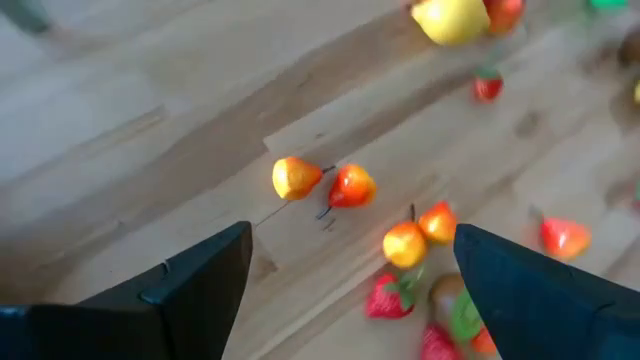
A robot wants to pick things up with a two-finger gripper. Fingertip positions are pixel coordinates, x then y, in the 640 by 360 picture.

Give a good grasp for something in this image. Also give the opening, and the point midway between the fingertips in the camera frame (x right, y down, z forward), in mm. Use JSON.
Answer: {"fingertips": [[335, 155], [353, 222]], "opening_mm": 52, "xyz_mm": [17, 5, 244]}

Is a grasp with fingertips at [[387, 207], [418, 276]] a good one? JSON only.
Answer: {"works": false, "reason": "blocked"}

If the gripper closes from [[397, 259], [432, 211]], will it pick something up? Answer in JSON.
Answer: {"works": false, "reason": "too_narrow"}

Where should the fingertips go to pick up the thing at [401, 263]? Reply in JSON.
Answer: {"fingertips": [[403, 206], [427, 262]]}

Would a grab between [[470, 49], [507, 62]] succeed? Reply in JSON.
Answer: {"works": false, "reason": "misses"}

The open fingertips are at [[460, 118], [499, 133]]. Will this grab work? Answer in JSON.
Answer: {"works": false, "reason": "misses"}

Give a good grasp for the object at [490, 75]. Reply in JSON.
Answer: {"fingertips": [[464, 81], [503, 92]]}

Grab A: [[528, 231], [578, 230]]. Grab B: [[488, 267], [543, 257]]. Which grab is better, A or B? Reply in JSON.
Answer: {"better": "A", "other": "misses"}

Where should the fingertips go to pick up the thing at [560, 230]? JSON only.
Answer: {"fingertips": [[548, 269], [570, 216]]}

